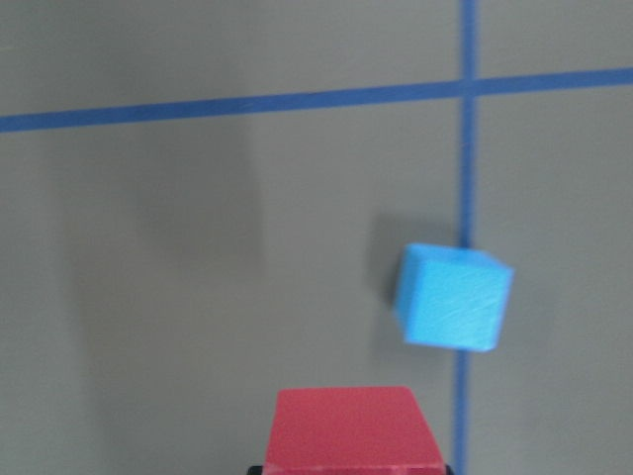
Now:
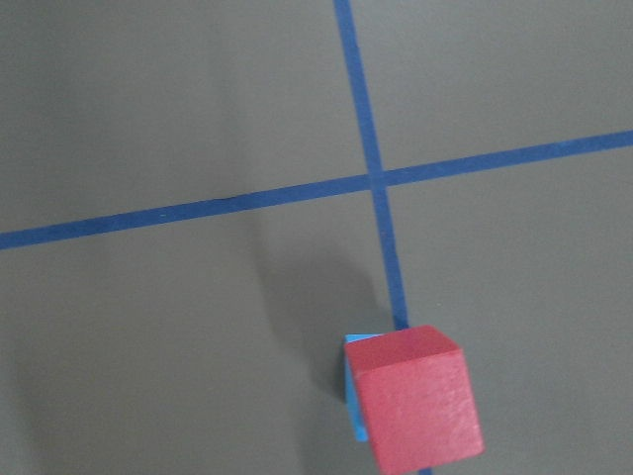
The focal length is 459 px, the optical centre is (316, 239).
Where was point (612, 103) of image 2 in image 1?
out of view
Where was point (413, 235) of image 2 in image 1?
[498, 146]
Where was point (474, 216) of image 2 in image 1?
[558, 133]
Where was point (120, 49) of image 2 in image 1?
out of view
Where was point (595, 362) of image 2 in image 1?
out of view
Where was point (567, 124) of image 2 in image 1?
out of view
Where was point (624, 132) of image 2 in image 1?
out of view
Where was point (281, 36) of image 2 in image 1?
out of view
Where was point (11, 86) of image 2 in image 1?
out of view
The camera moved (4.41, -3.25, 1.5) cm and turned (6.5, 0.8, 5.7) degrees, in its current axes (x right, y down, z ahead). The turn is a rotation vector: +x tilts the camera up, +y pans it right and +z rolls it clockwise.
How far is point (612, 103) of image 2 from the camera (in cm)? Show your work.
In image 1: out of view, so can't triangulate
Estimated depth: about 26.9 cm
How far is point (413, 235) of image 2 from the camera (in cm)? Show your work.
In image 1: (498, 146)
Lens distortion: small
Without the rotation = (498, 146) rotated by (-6.5, -0.8, -5.7) degrees = (480, 183)
Parallax in x = 480 - 413 = 67 px
Pixels from centre = 480 - 316 = 164 px
Depth = (focal length * move right - pixels from centre * move ahead) / parallax = (459 * 4.41 - 164 * 1.5) / 67 = (2024.19 - 246) / 67 = 1778.19 / 67 = 26.5 cm
